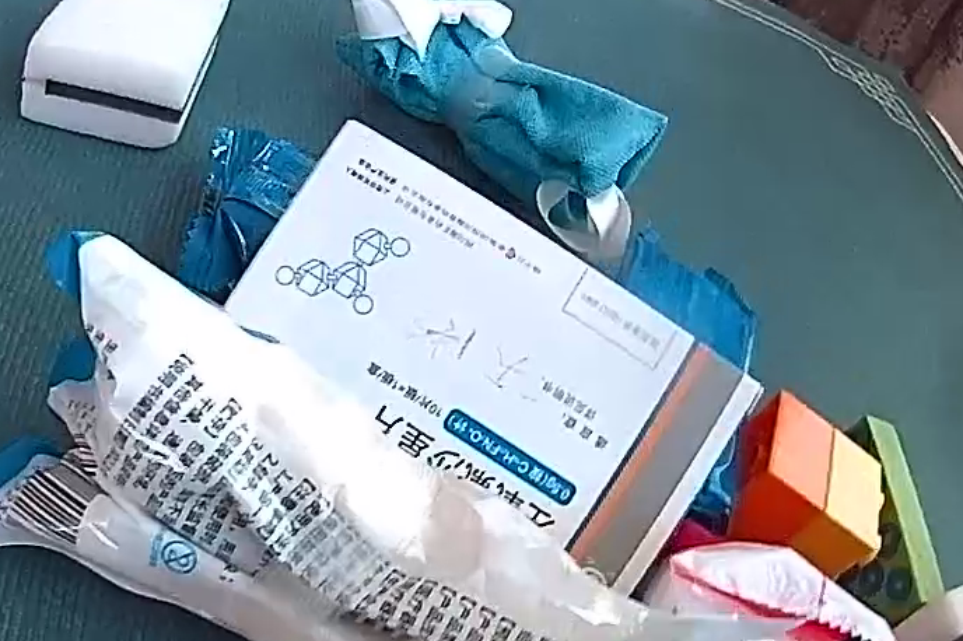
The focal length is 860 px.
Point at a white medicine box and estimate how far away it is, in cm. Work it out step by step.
Pixel: (472, 330)
Opposite edges: (280, 219), (699, 486)
Size in the image = √((699 − 280)² + (486 − 219)²) = 497 px
True size ≈ 10.0 cm
Depth = focal length × true size / size in the image = 860 × 10.0 / 497 = 17.3 cm
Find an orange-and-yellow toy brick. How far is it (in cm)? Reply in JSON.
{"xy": [815, 477], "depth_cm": 19.1}
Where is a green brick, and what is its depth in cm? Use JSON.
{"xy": [906, 498], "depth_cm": 20.3}
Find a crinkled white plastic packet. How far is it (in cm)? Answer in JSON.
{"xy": [360, 540], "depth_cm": 12.5}
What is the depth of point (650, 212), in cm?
29.2
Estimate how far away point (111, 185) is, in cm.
21.5
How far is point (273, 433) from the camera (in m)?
0.128
